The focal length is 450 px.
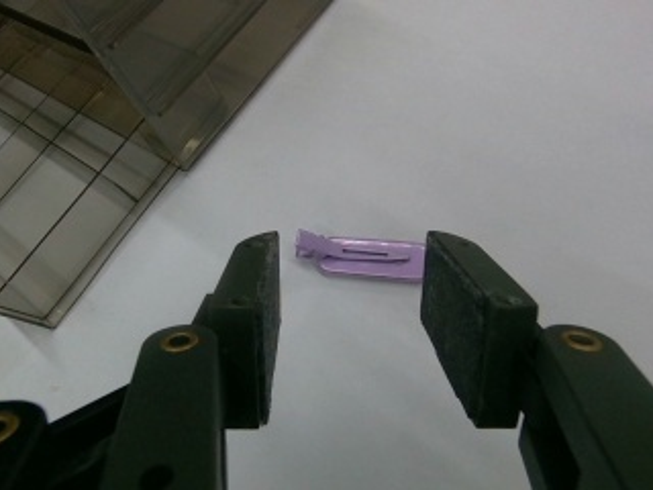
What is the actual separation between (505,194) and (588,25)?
98 millimetres

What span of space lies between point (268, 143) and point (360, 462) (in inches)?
5.43

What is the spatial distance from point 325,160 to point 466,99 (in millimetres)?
68

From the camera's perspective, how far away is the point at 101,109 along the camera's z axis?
232mm

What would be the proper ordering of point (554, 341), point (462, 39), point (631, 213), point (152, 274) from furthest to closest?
point (462, 39)
point (152, 274)
point (631, 213)
point (554, 341)

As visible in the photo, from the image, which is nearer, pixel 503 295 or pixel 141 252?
pixel 503 295

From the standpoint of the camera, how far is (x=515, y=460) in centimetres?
13.9

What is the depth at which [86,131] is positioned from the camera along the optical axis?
22.8 centimetres

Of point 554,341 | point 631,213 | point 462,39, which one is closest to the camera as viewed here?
point 554,341

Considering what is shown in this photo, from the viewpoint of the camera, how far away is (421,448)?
5.69 inches

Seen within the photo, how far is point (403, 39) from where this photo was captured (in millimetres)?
218

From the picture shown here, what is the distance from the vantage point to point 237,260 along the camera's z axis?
90 mm

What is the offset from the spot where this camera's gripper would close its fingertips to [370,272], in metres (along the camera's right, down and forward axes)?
(0.010, 0.004, 0.058)

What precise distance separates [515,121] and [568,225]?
0.051m

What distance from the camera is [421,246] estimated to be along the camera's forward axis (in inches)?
6.77

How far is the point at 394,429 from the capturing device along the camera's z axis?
5.83 inches

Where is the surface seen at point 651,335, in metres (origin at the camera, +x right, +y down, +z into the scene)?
(0.107, 0.030, 0.147)

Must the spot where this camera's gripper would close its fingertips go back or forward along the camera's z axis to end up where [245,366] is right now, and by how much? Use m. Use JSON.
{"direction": "back", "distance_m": 0.038}

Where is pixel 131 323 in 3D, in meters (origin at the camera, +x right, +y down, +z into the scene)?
(-0.080, 0.032, 0.180)

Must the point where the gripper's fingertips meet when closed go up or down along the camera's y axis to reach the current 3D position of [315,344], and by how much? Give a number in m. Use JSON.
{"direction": "down", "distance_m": 0.030}

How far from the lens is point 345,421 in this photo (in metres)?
0.151

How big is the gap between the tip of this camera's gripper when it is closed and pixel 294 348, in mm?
64

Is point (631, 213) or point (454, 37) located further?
point (454, 37)

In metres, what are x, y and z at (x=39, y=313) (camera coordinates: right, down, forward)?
(-0.124, 0.030, 0.188)

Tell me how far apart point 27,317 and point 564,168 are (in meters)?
0.225

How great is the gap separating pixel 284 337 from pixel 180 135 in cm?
9.7

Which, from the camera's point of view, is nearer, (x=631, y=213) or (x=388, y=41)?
(x=631, y=213)
